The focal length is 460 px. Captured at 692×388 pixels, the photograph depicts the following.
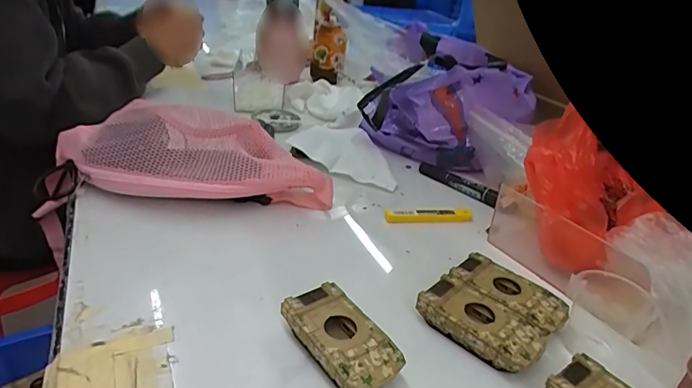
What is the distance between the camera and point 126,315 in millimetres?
359

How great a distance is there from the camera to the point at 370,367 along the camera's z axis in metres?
0.32

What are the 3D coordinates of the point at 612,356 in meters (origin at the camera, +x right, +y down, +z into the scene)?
(0.217, 0.133, 0.377)

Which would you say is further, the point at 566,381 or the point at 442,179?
the point at 442,179

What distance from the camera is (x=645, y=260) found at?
1.184 ft

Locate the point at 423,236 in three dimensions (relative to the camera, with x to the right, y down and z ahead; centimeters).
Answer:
(8.5, 4.6, 50.8)

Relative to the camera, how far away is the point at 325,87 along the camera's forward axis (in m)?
0.86

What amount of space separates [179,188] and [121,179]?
62 millimetres

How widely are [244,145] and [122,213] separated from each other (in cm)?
15.4

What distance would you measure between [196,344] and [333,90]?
0.60m

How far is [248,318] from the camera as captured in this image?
0.38 meters

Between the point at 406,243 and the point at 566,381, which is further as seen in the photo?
the point at 406,243

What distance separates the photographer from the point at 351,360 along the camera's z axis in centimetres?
31.8

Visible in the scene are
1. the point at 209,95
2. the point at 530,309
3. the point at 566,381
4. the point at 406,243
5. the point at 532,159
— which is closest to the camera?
the point at 566,381

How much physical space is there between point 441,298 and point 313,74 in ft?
2.40

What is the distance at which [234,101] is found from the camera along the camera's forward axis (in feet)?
2.51

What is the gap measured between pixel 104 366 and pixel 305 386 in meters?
0.14

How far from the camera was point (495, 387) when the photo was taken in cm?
34.2

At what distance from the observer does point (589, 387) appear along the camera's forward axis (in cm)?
31.7

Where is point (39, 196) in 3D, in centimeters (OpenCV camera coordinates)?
(-40.2, 0.4, 60.5)

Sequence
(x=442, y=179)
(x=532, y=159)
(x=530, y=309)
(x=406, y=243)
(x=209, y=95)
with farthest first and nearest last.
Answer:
(x=209, y=95) → (x=442, y=179) → (x=406, y=243) → (x=532, y=159) → (x=530, y=309)

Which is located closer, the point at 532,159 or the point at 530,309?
the point at 530,309

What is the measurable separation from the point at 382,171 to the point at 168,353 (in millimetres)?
358
